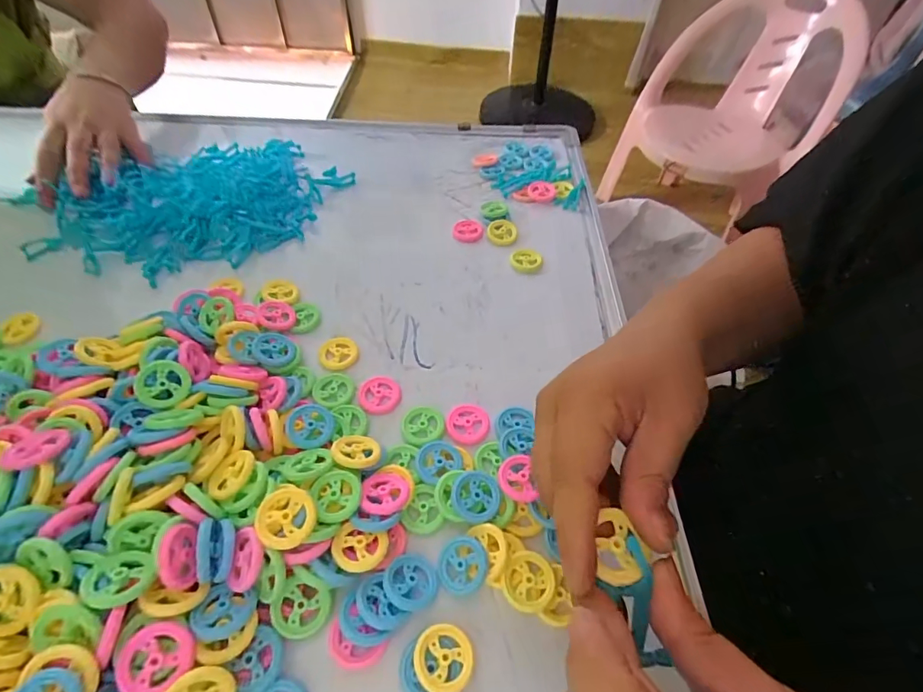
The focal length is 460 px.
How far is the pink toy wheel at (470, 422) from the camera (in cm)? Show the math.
Edge pixels: (445, 424), (490, 424)
Physical size ~ 3.1 cm
Size in the image = 490 - 445 = 45 px
Depth = focal length * physical size / size in the image = 460 * 3.1 / 45 = 31.7 cm
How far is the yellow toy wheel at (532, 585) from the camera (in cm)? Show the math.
Edge pixels: (528, 550), (528, 613)
Physical size ~ 3.5 cm
Size in the image = 613 - 550 = 63 px
Depth = focal length * physical size / size in the image = 460 * 3.5 / 63 = 25.6 cm
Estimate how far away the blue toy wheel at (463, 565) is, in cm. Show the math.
Edge pixels: (463, 535), (463, 596)
Physical size ~ 3.4 cm
Size in the image = 596 - 535 = 61 px
Depth = focal length * physical size / size in the image = 460 * 3.4 / 61 = 25.6 cm
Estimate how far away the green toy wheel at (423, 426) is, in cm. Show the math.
Edge pixels: (401, 426), (445, 426)
Physical size ~ 3.0 cm
Size in the image = 445 - 401 = 44 px
Depth = focal length * physical size / size in the image = 460 * 3.0 / 44 = 31.4 cm
